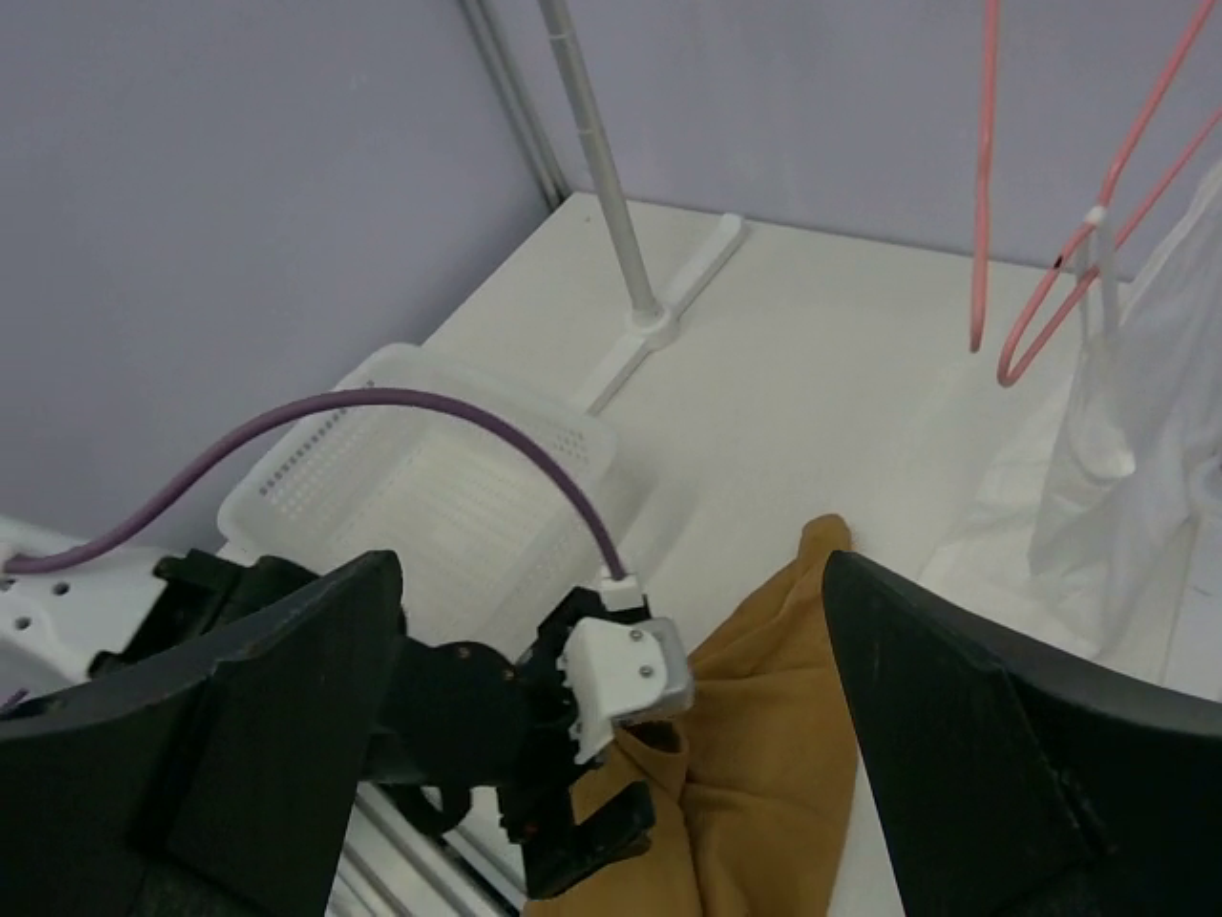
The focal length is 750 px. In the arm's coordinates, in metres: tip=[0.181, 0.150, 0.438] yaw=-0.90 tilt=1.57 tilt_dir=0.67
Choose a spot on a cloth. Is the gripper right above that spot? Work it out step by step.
Cloth: pixel (749, 774)
Spot straight below the gripper: (828, 915)
Error right in the picture ≈ -0.038 m
Error up in the picture ≈ 0.085 m
Picture right, in the arm's axes = (cos(yaw), sin(yaw)) = (cos(-0.90), sin(-0.90)) = (0.622, -0.783)
Picture up, in the arm's axes = (-sin(yaw), cos(yaw)) = (0.783, 0.622)
Move = error right × picture right + error up × picture up = -0.038 × (0.622, -0.783) + 0.085 × (0.783, 0.622) = (0.043, 0.083) m
Goal = tip + move = (0.181, 0.150) + (0.043, 0.083) = (0.224, 0.233) m
Length of the move = √(0.043² + 0.083²) = 0.093 m
Lined up (within 0.02 m)? 0.093 ≥ 0.02, so no
